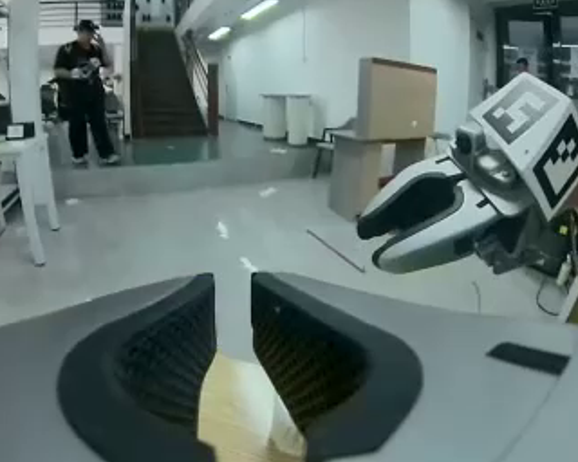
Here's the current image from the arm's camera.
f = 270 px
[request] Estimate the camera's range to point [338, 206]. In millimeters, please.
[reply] About 2545 mm
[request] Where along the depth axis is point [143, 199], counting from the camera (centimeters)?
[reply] About 246.0 cm
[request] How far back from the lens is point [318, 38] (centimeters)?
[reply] About 334.3 cm
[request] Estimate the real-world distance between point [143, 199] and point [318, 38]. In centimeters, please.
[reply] About 329.6 cm
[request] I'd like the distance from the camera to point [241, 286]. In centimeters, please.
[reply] About 162.0 cm
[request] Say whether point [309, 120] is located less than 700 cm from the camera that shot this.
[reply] Yes
